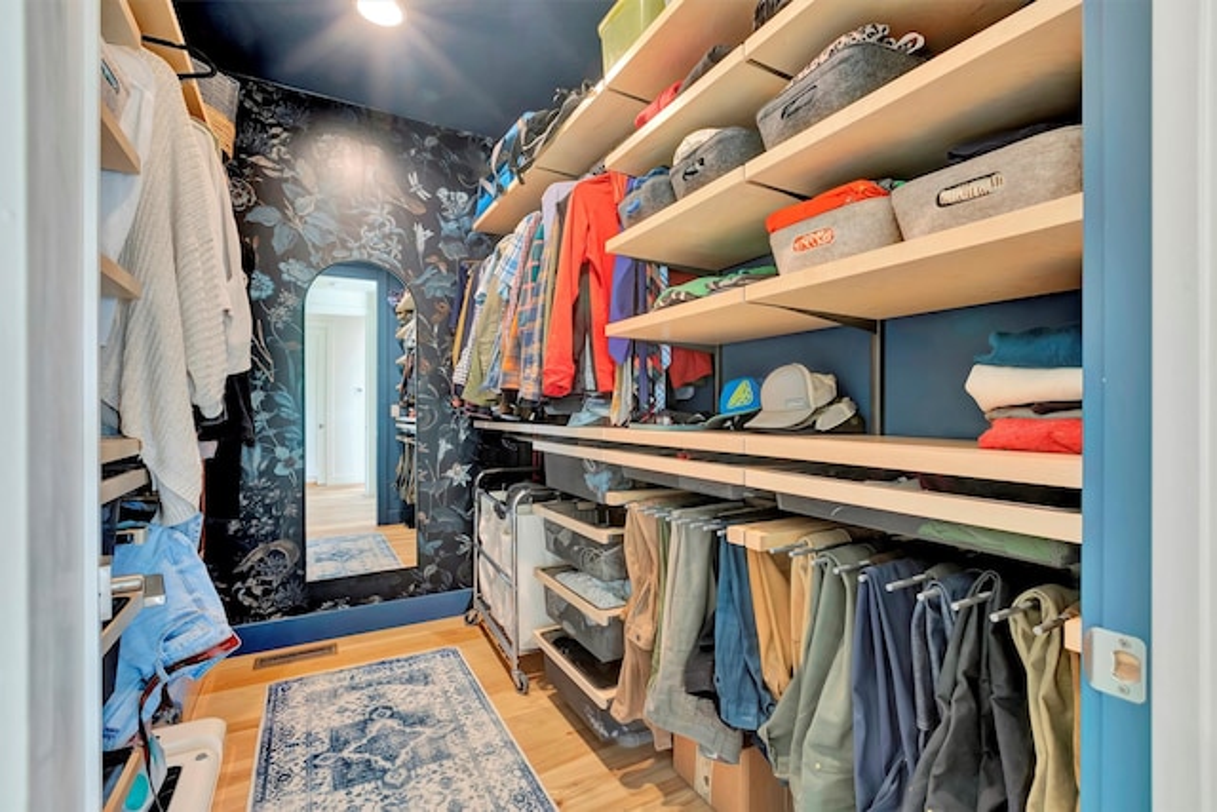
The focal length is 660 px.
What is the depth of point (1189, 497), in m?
0.573
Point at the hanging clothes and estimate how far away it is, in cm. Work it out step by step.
Pixel: (685, 639)
Edges: (683, 508), (704, 752)
Span in pixels = √((704 - 683)² + (752 - 508)²) = 245 px
Real span ≈ 57.6 cm
Distance from the camera = focal length · real span / span in pixels = 660 · 57.6 / 245 = 155.2 cm
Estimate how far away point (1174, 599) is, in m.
0.584
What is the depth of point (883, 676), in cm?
112.2
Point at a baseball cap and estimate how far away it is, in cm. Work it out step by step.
Pixel: (792, 396)
Edges: (744, 425), (833, 375)
Span in pixels = √((833 - 744)² + (425 - 375)²) = 102 px
Real span ≈ 24.5 cm
Distance from the camera = focal length · real span / span in pixels = 660 · 24.5 / 102 = 158.5 cm
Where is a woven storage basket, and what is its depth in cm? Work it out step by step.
Pixel: (993, 183)
Edges: (896, 217), (1081, 153)
Span in pixels = √((1081 - 896)² + (217 - 153)²) = 196 px
Real span ≈ 28.8 cm
Distance from the camera = focal length · real span / span in pixels = 660 · 28.8 / 196 = 97.0 cm
